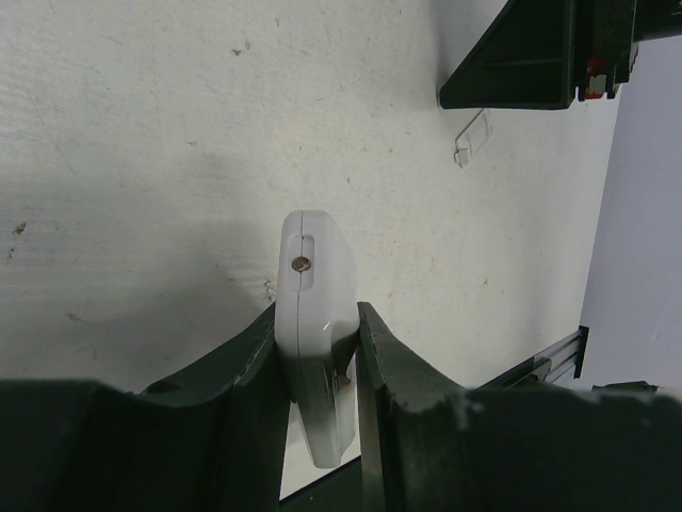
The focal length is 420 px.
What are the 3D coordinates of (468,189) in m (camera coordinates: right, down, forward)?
(0.100, -0.055, 0.322)

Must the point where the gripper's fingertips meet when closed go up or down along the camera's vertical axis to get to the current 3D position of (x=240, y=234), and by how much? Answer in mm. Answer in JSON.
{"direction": "up", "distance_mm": 28}

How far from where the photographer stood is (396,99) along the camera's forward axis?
24.0cm

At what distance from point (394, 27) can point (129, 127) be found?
15.9 centimetres

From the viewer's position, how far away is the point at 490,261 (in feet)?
1.235

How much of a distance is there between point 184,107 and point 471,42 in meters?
0.227

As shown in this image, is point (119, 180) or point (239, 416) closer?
point (239, 416)

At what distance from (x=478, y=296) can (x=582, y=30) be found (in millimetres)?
223

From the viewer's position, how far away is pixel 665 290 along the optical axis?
0.649 meters

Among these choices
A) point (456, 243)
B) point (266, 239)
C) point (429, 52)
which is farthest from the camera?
point (456, 243)

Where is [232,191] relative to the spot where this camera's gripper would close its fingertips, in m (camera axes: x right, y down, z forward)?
(-0.038, -0.045, 0.021)

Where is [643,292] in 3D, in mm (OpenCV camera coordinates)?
(490, 51, 667)

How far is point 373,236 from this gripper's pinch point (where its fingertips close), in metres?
0.102

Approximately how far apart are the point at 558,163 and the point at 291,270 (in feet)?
1.535

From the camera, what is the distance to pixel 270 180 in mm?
183

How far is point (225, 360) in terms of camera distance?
0.294 feet

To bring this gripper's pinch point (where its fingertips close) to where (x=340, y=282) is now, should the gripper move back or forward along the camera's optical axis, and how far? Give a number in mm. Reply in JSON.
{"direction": "back", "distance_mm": 34}

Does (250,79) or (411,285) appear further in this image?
(411,285)

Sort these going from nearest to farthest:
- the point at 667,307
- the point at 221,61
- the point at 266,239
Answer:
the point at 221,61
the point at 266,239
the point at 667,307

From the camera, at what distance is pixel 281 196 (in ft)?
0.622

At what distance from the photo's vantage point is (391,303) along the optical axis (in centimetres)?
27.0

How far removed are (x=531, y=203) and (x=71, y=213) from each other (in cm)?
41.6

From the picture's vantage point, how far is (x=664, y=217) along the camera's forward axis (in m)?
0.644

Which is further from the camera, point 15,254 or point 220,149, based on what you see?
point 220,149

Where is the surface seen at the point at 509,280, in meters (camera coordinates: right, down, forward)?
(0.172, 0.019, 0.421)

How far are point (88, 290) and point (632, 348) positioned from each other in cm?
80.0

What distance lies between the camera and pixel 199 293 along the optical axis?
16.7 centimetres
